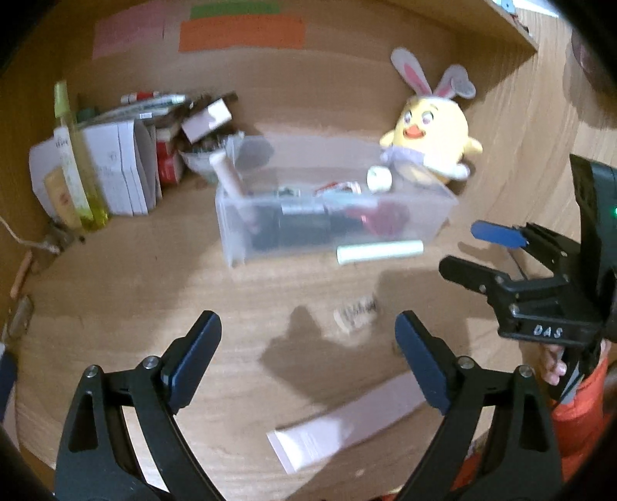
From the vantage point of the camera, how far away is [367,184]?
37.9 centimetres

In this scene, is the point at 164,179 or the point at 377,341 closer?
the point at 377,341

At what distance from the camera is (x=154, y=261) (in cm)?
21.7

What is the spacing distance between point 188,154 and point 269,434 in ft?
1.131

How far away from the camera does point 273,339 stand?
17.8cm

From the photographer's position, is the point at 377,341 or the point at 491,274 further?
the point at 377,341

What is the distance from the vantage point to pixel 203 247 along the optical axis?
241mm

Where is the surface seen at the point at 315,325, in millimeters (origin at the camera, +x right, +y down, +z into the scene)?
(6, 64, 191)

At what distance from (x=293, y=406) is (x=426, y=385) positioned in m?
0.107

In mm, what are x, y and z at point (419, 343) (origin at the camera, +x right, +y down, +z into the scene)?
(45, 38, 84)

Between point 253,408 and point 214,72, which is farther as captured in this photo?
point 214,72

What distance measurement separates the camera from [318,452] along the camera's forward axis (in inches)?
4.40

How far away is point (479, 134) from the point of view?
0.325 metres

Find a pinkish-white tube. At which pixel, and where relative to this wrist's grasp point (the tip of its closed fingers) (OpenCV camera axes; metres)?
(347,424), offset (0.026, 0.082, -0.005)

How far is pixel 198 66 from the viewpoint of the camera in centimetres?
27.0

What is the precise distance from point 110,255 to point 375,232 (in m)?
0.311

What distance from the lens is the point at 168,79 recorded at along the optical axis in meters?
0.267

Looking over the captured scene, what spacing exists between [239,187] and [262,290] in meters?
0.093
